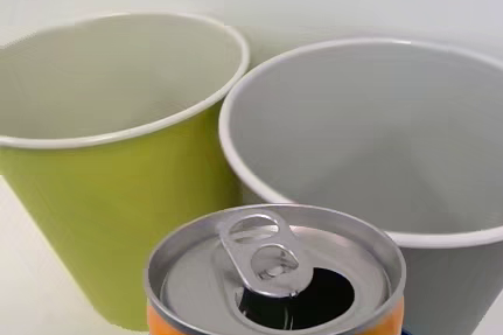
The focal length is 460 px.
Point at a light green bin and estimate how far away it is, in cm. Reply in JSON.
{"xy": [111, 151], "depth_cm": 26.0}
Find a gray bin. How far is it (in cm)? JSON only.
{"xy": [391, 163], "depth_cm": 40.2}
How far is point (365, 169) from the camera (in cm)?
40.8
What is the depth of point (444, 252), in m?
0.197
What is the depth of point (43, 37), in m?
0.375
